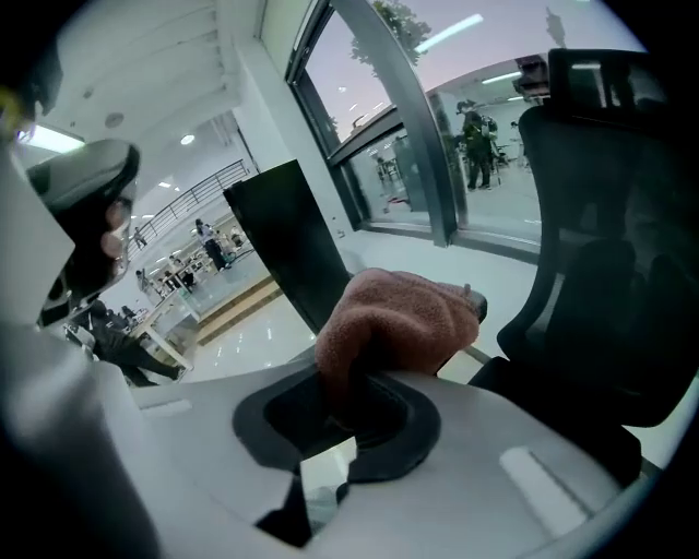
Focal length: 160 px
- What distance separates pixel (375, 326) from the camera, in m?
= 0.088
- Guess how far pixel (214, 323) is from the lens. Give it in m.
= 1.889
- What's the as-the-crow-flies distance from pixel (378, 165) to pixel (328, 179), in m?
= 0.494
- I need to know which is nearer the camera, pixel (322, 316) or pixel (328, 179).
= pixel (322, 316)
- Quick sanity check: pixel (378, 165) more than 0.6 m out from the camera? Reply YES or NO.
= YES
